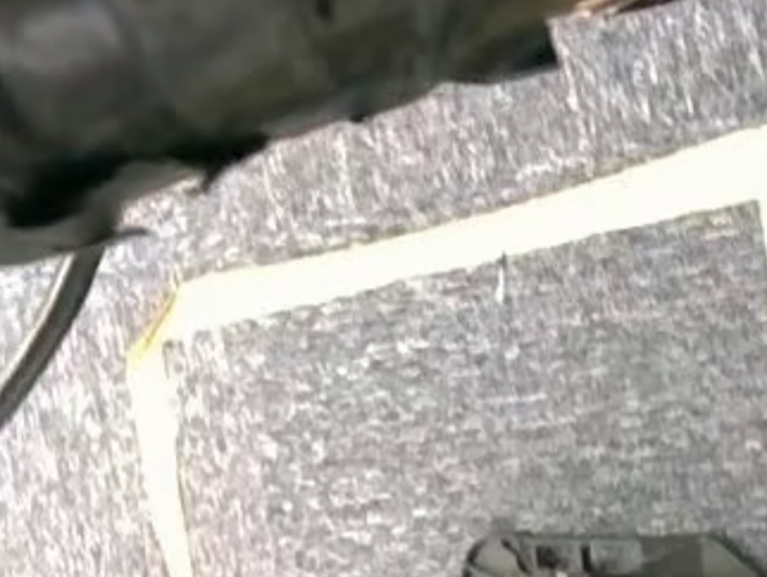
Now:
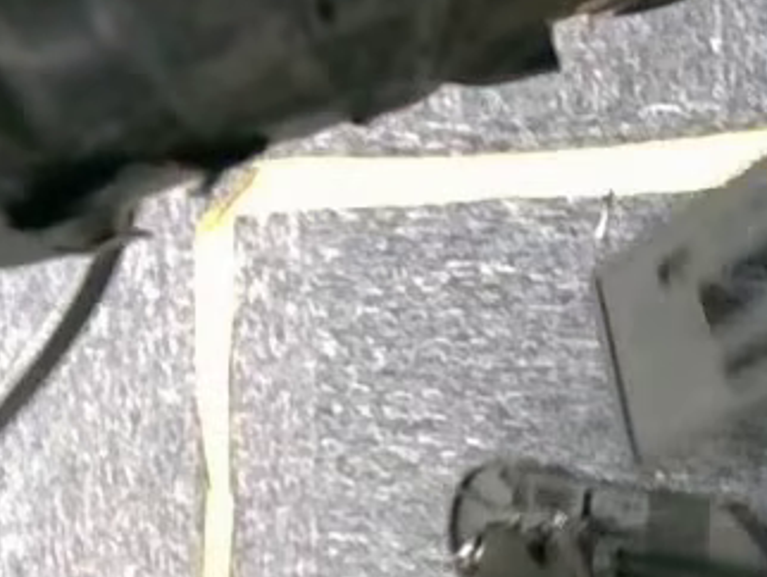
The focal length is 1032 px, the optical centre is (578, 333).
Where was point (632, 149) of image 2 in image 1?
[514, 210]
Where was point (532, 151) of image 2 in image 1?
[425, 230]
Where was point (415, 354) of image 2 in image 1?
[351, 440]
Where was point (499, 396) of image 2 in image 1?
[436, 466]
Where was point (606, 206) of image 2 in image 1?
[501, 268]
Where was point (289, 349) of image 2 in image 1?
[232, 458]
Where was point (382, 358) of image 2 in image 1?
[321, 450]
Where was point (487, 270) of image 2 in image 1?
[404, 349]
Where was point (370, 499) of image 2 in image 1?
out of view
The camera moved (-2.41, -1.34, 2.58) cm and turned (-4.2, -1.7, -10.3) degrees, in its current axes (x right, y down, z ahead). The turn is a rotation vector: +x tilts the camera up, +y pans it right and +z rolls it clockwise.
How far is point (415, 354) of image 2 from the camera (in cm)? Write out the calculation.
In image 1: (351, 440)
Lens distortion: small
Corrected for the turn = (351, 440) rotated by (4.2, 1.7, 10.3) degrees = (375, 325)
Shift in x = 375 - 415 = -40 px
Pixels from centre = 375 - 578 = -203 px
Depth = (focal length * move right - pixels from centre * move ahead) / shift = (1032 * (-2.41) - (-203) * 2.58) / (-40) = (-2487.12 - (-523.74)) / (-40) = -1963.38 / (-40) = 49.1 cm
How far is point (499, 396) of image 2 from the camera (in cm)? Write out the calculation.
In image 1: (436, 466)
Lens distortion: small
Corrected for the turn = (436, 466) rotated by (4.2, 1.7, 10.3) degrees = (453, 365)
Shift in x = 453 - 499 = -46 px
Pixels from centre = 453 - 578 = -125 px
Depth = (focal length * move right - pixels from centre * move ahead) / shift = (1032 * (-2.41) - (-125) * 2.58) / (-46) = (-2487.12 - (-322.5)) / (-46) = -2164.62 / (-46) = 47.1 cm
